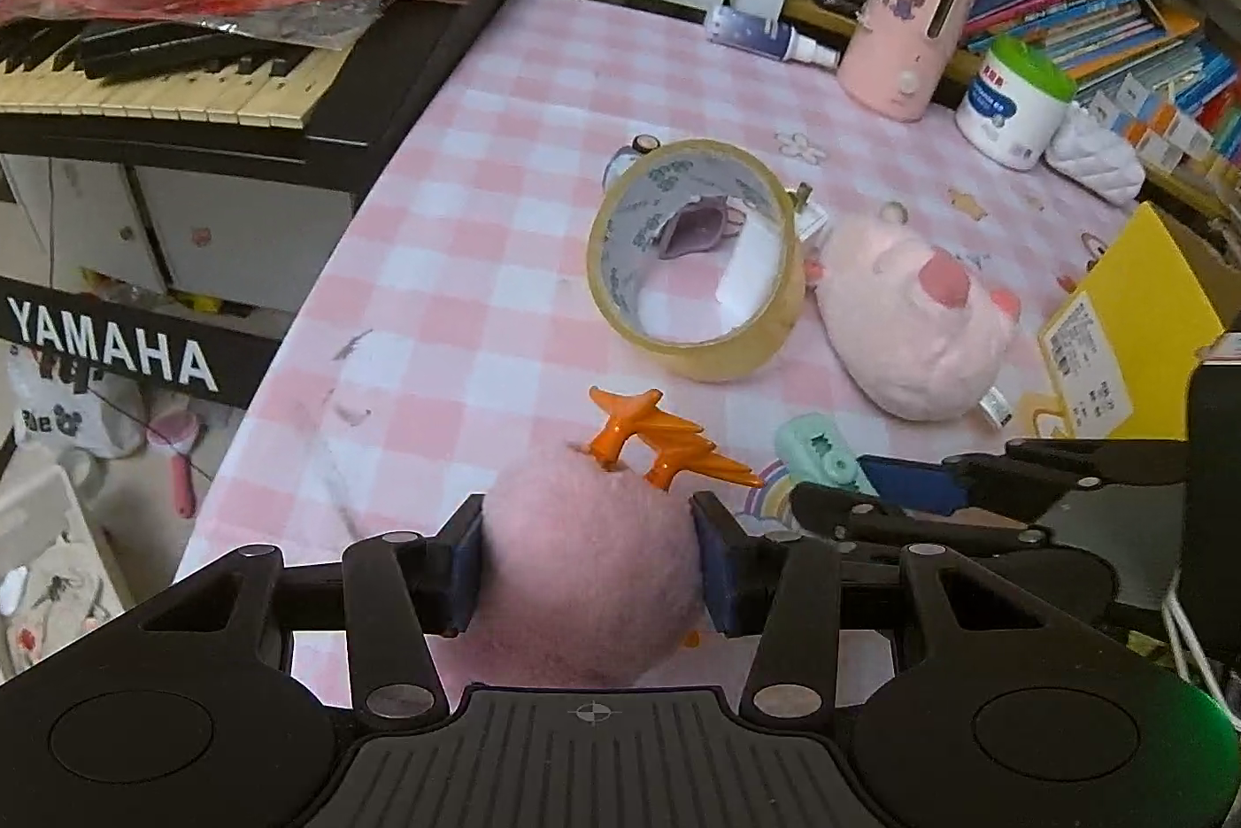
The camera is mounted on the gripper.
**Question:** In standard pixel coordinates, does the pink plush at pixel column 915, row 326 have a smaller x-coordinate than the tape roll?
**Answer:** no

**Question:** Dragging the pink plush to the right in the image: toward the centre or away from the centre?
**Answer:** away from the centre

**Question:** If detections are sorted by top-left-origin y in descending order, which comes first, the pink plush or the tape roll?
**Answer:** the pink plush

